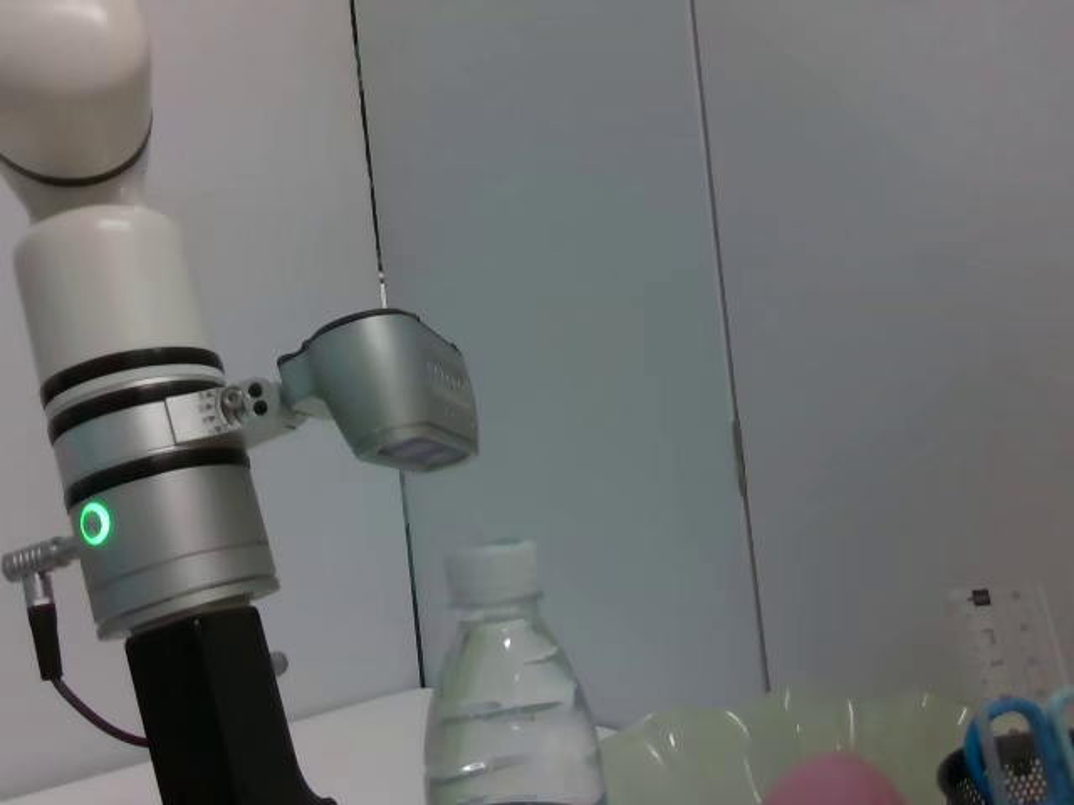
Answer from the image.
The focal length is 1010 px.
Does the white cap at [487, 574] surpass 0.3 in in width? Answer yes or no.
yes
